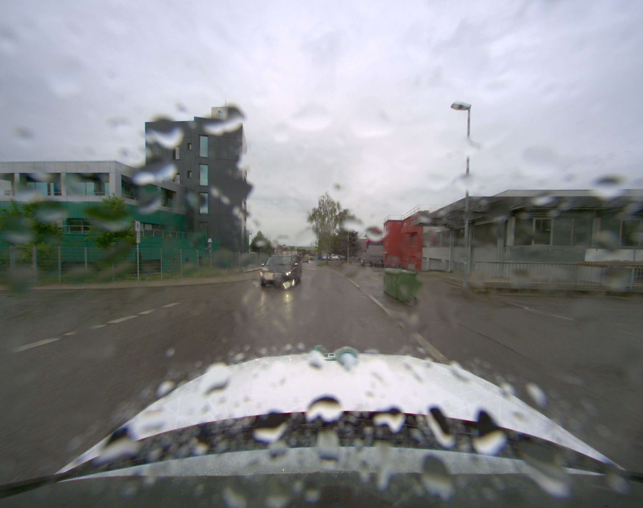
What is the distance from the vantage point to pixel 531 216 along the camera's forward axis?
16.9m

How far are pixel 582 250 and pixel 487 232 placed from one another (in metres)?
5.72

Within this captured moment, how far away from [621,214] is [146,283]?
30.6m

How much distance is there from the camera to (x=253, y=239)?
66.8 meters

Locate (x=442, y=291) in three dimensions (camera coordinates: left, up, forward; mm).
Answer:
(-5252, -1621, 10757)

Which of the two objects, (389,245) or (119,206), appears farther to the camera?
(389,245)

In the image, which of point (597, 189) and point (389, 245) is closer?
point (597, 189)

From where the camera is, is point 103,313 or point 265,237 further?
point 265,237

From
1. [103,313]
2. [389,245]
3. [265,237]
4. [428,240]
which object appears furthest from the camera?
[265,237]

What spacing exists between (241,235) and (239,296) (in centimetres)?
2899

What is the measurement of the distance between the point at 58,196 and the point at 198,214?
1359cm

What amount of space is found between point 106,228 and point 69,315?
12461mm

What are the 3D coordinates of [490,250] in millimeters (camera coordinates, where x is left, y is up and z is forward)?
(-13229, 291, 19284)

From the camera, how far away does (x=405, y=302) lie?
338 inches

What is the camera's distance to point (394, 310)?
7.19m

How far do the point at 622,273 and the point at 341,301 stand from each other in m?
20.5

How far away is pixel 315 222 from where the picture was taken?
52.1m

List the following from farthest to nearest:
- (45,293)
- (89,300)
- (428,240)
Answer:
(428,240), (45,293), (89,300)

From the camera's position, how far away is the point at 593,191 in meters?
16.2

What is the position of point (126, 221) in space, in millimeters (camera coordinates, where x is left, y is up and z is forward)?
(13710, 2241, 18339)

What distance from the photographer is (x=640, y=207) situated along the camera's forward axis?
1512cm

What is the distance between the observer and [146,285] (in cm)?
1485

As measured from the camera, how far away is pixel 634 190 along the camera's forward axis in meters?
15.9
